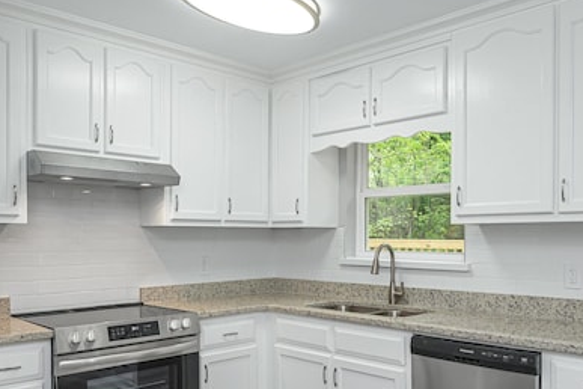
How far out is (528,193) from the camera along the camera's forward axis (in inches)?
107

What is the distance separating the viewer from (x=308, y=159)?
153 inches

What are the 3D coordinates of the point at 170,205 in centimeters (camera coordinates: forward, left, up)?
(354, 73, -7)

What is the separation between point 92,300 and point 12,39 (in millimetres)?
1494

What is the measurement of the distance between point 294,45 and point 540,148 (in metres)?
1.59

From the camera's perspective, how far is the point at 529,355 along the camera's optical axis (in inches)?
92.0

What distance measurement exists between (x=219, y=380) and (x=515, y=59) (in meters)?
2.37

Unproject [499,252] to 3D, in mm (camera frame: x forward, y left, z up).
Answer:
(3142, -1159, -324)

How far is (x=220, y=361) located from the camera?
3329 millimetres

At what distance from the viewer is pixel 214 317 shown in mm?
3328

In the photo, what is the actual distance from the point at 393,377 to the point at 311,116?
1821 millimetres

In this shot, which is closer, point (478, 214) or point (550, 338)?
point (550, 338)

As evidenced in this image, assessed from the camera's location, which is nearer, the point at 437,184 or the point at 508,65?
the point at 508,65

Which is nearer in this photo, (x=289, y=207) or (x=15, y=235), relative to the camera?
(x=15, y=235)

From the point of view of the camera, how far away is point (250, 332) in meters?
3.51

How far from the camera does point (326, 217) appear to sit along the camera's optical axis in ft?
13.1

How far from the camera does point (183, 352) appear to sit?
10.2 ft

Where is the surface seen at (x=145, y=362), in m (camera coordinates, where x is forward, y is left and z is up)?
(2.95, 0.76, -0.88)

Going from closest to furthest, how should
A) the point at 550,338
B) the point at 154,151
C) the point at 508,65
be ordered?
the point at 550,338 < the point at 508,65 < the point at 154,151

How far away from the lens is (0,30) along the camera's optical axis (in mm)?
2935

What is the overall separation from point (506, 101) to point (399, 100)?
67 cm

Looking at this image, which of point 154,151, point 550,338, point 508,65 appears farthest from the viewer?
point 154,151

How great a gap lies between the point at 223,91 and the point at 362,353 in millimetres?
1943
